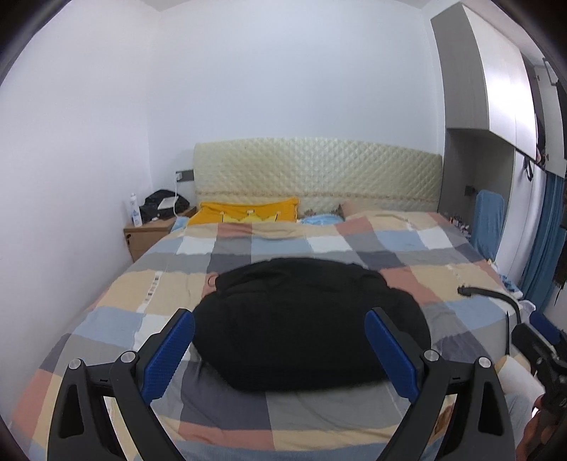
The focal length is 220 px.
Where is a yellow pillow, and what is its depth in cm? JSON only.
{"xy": [248, 213], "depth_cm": 123.2}
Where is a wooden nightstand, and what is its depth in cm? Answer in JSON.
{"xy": [149, 233], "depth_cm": 122.7}
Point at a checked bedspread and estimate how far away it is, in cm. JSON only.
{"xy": [407, 244], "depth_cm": 97.1}
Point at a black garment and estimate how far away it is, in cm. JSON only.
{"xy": [304, 319], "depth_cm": 36.7}
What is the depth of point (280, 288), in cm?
45.4
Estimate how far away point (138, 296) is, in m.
0.639
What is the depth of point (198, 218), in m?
1.197
